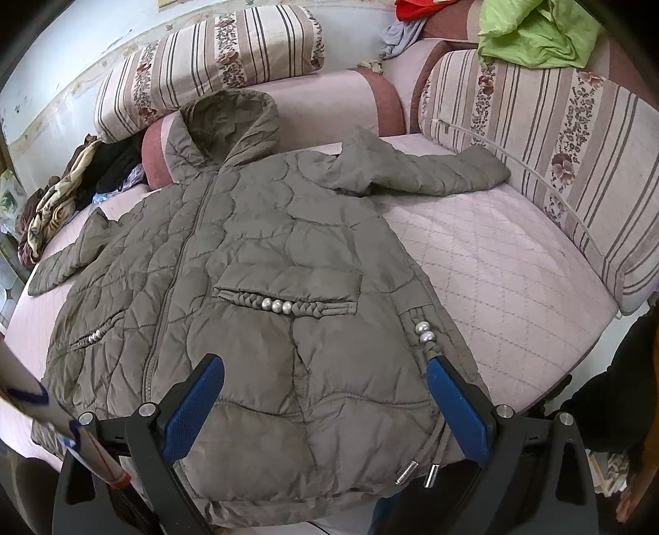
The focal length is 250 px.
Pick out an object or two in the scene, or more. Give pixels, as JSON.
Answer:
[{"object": "hem cords", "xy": [432, 475]}]

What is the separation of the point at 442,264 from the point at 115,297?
0.420m

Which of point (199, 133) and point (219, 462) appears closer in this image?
point (219, 462)

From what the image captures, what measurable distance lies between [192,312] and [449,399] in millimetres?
225

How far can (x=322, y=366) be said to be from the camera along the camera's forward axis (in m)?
0.183

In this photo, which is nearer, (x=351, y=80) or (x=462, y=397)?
(x=462, y=397)

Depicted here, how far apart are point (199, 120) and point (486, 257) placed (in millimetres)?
671

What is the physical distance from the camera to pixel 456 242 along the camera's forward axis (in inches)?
12.25

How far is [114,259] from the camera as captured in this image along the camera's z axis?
12.40 inches

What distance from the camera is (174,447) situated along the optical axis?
55 mm

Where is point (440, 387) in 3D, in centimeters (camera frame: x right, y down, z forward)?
(4.8, 4.3, 9.3)

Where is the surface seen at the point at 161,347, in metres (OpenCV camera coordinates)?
(-0.154, 0.059, 0.197)

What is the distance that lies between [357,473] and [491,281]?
251 millimetres

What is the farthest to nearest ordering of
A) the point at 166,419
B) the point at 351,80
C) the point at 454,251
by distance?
the point at 351,80, the point at 454,251, the point at 166,419

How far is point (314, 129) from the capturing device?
0.615 m

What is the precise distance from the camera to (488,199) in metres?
0.387

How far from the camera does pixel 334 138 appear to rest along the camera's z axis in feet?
2.112

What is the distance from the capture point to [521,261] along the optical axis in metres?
0.270
